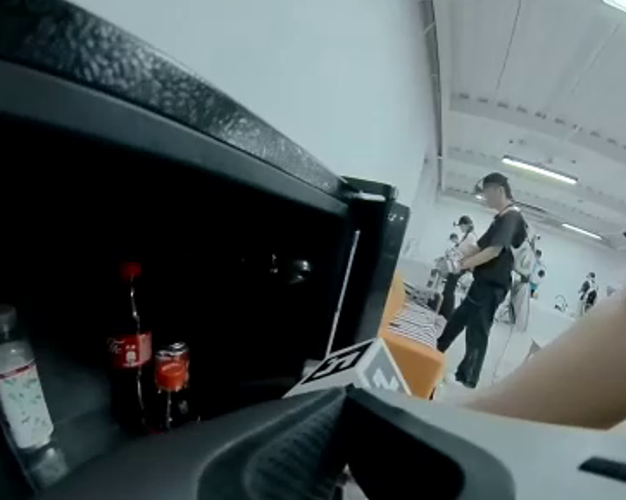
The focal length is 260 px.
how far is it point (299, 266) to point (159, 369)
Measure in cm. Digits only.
26.3
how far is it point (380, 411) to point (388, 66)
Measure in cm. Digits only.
172.4
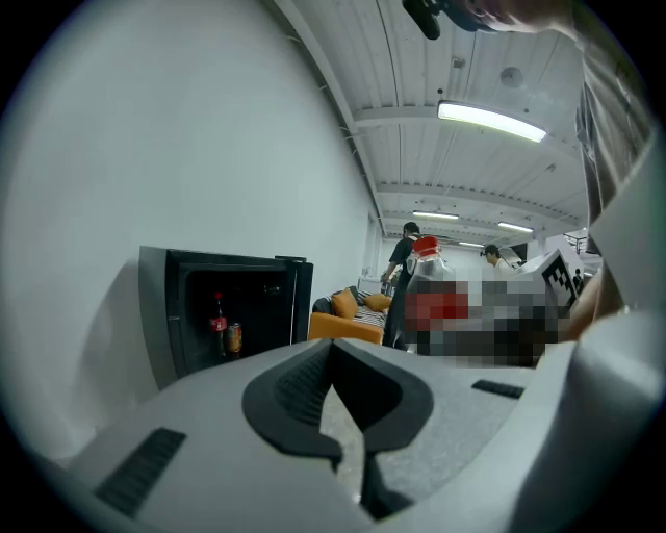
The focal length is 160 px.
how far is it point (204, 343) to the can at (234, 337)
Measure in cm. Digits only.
11.5
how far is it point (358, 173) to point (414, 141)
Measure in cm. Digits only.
101.9
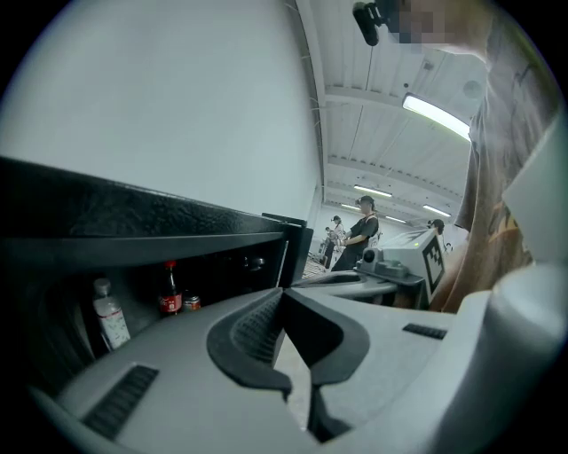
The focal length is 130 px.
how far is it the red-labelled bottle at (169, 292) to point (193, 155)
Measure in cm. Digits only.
44.6
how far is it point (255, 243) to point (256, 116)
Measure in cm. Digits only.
82.5
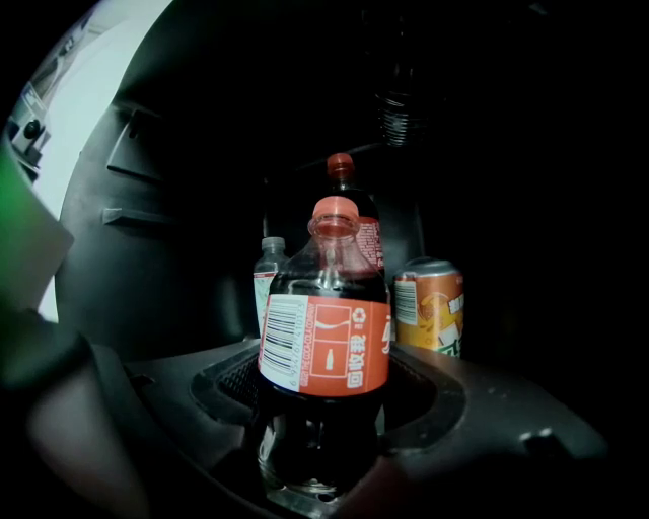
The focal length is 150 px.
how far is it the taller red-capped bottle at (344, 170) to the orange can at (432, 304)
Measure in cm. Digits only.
15.6
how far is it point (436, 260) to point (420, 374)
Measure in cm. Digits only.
9.9
